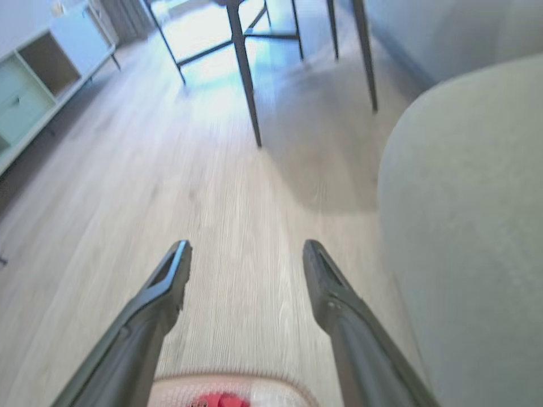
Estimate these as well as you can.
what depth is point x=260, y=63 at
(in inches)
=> That's 56.3in.
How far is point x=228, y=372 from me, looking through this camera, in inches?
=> 20.3in from the camera.
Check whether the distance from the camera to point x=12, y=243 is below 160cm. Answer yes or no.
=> yes
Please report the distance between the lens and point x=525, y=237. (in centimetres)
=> Approximately 21.0cm.
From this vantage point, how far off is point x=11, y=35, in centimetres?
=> The camera is 166.0cm from point x=11, y=35.
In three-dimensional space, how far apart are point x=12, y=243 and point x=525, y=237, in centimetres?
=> 151.4cm
